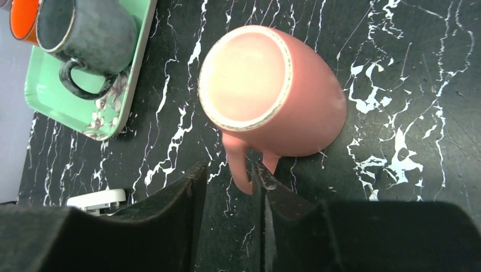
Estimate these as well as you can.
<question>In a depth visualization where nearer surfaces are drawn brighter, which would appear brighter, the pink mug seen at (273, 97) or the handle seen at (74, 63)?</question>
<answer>the pink mug</answer>
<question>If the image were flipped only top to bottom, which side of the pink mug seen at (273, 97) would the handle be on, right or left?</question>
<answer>left</answer>
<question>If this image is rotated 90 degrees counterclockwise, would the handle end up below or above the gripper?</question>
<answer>below</answer>
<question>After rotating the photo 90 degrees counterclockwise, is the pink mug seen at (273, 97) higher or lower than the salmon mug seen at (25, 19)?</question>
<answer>higher</answer>
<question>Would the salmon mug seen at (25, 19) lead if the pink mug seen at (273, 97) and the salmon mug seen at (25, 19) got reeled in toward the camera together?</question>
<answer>no</answer>
